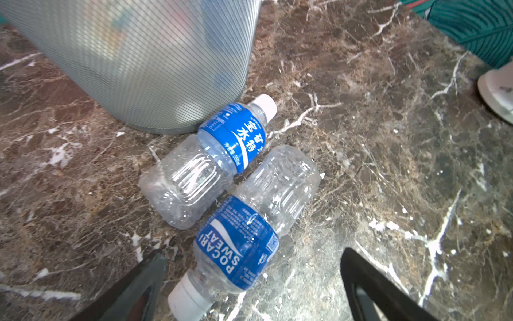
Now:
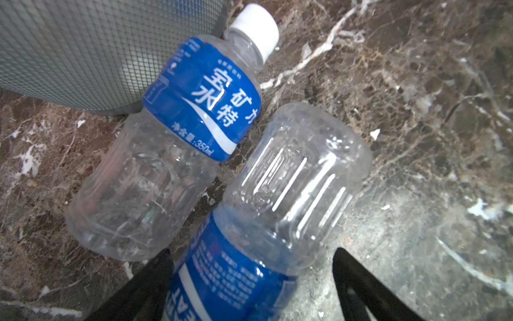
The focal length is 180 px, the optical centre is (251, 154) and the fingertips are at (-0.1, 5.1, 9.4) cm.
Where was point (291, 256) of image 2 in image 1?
[277, 218]
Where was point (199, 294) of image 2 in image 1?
[226, 230]
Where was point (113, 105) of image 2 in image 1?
[161, 127]
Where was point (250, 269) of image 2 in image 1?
[258, 218]
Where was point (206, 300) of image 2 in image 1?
[231, 233]
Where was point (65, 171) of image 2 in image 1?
[96, 168]
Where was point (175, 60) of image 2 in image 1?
[228, 112]
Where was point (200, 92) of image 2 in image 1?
[241, 130]
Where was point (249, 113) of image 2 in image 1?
[260, 148]
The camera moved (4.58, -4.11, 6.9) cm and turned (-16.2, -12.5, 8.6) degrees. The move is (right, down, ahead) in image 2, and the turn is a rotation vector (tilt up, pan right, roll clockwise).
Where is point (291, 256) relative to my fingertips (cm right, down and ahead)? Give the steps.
In image 1: (277, 218)
Lens distortion: small
Without the rotation = (277, 218) rotated by (16.2, 12.5, -8.6) degrees = (322, 159)
Shift in y = 159 - 256 = -97 px
Pixels from centre = 159 - 154 = 5 px
Depth = (focal length · move down - pixels from centre · move ahead) / shift = (180 · (-4.11) - 5 · 6.9) / (-97) = (-739.8 - 34.5) / (-97) = -774.3 / (-97) = 8.0 cm
Right of the camera ≈ 1.8 cm
Down from the camera ≈ 4.2 cm
From the fingertips = (right, down, depth) - fingertips = (1.8, 4.2, 8.0) - (-0.1, 5.1, 9.4) = (1.9, -0.9, -1.4) cm
If I closed now, would that point be between the fingertips? maybe
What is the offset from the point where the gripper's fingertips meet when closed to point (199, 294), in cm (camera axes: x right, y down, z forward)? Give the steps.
In image 1: (226, 230)
Lens distortion: small
Without the rotation = (226, 230) rotated by (16.2, 12.5, -8.6) degrees = (273, 175)
Shift in y = 175 - 294 = -119 px
Pixels from centre = 175 - 154 = 21 px
Depth = (focal length · move down - pixels from centre · move ahead) / shift = (180 · (-4.11) - 21 · 6.9) / (-119) = (-739.8 - 144.9) / (-119) = -884.7 / (-119) = 7.4 cm
Right of the camera ≈ -2.2 cm
Down from the camera ≈ 5.4 cm
From the fingertips = (right, down, depth) - fingertips = (-2.2, 5.4, 7.4) - (-0.1, 5.1, 9.4) = (-2.1, 0.3, -2.0) cm
If I closed now, would that point be between the fingertips? maybe
